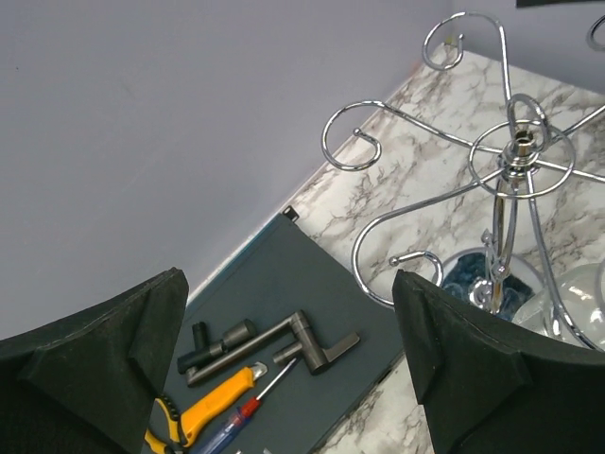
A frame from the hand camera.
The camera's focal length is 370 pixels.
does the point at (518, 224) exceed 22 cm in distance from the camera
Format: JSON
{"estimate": true}
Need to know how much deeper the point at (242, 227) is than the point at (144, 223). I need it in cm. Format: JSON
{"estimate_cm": 13.1}
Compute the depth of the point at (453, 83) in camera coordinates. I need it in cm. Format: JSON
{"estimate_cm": 66.9}
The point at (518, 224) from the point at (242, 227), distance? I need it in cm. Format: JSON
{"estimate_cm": 43.5}
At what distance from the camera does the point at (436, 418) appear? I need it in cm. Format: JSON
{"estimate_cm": 10.4}
